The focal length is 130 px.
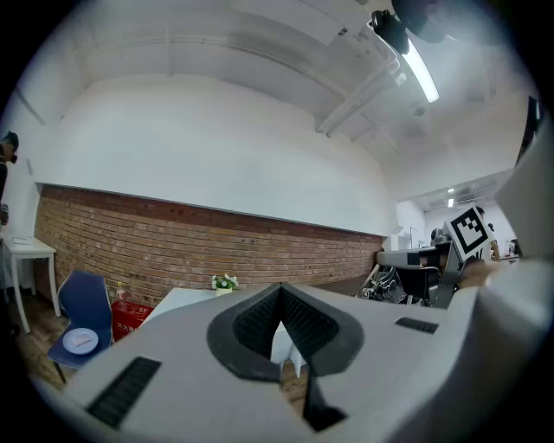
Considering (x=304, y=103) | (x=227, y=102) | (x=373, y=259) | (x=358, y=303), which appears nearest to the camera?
(x=358, y=303)

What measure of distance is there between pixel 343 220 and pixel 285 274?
3.093 ft

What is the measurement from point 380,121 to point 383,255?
2.550m

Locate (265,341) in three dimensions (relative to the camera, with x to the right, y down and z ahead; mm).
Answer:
(-8, 93, 79)

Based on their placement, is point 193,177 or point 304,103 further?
point 304,103

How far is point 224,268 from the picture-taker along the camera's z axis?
3.351ft

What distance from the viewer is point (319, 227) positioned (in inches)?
58.76

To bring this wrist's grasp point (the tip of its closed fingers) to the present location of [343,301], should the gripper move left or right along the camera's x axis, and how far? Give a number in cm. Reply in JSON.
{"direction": "right", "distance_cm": 3.5}

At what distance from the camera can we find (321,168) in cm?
146.8

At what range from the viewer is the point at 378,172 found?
2.236 meters

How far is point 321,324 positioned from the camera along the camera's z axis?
0.061 meters

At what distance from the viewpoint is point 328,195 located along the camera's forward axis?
1440 millimetres

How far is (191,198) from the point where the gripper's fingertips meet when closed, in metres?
1.014

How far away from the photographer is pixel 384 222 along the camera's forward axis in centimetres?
200.7

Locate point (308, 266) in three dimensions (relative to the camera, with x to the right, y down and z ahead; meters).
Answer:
(0.350, 0.498, 1.355)

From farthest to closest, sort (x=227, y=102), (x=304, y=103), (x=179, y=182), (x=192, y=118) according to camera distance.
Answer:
1. (x=304, y=103)
2. (x=227, y=102)
3. (x=192, y=118)
4. (x=179, y=182)

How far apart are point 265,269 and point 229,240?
1.381 ft

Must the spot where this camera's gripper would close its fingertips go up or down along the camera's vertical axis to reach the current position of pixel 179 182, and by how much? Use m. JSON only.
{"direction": "up", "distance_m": 0.337}

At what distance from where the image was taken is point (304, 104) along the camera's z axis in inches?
57.90

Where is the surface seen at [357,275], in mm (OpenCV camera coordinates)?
(1201, 825, 1682)

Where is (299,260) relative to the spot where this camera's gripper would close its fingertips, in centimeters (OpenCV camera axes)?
(22.9, 36.2, 121.0)

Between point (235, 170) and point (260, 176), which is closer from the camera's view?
point (235, 170)

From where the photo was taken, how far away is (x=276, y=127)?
4.218 ft

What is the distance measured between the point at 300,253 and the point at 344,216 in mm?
719

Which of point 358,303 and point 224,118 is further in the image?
point 224,118

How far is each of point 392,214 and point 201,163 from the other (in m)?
3.338

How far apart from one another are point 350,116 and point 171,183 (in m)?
2.075
